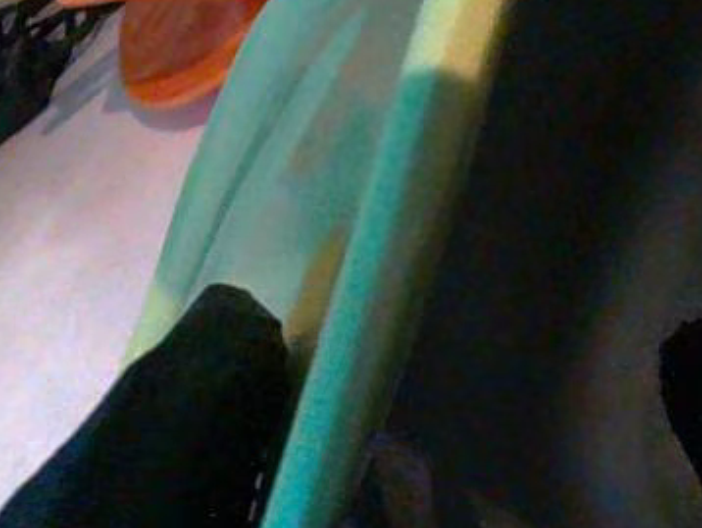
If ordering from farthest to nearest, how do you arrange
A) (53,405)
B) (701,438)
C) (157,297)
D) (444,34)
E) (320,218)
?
(53,405)
(157,297)
(320,218)
(701,438)
(444,34)

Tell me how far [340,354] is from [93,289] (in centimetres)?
29.2

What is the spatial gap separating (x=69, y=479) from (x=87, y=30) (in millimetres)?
543

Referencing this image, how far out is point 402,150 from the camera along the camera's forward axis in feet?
0.197

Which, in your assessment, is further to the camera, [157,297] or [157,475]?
[157,297]

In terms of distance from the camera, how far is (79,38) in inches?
21.89

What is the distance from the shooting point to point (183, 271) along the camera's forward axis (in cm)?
20.8

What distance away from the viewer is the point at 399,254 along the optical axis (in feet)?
0.203

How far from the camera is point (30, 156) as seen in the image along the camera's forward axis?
50.5cm

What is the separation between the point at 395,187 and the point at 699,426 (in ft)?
0.174

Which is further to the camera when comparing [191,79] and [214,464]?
[191,79]

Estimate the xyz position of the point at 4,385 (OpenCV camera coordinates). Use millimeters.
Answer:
(-150, 52, 350)

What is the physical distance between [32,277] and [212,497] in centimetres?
35.4

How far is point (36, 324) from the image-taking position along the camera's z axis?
0.361 metres

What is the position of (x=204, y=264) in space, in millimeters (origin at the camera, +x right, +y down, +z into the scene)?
(-34, 0, 186)

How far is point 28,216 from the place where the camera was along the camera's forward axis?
0.447 meters

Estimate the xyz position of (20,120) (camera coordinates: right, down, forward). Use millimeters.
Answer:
(-223, -97, 548)

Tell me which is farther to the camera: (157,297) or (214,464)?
(157,297)

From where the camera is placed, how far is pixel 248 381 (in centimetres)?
8.2

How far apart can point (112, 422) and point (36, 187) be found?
1.402 ft

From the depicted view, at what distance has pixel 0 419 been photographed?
1.101 feet

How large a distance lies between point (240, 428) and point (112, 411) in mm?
12

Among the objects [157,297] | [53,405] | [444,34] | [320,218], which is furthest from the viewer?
[53,405]
